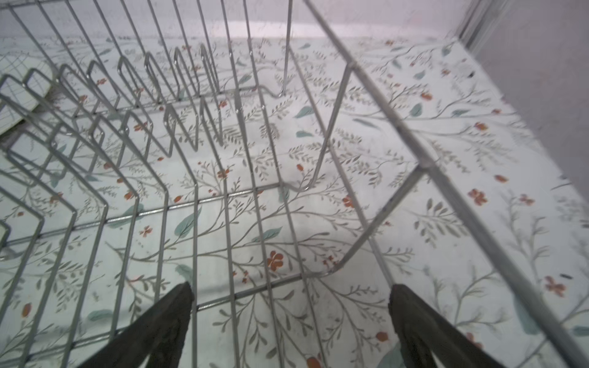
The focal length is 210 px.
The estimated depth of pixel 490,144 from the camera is 24.1 cm.
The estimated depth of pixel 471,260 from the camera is 17.5 cm.
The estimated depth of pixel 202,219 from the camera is 19.9 cm.
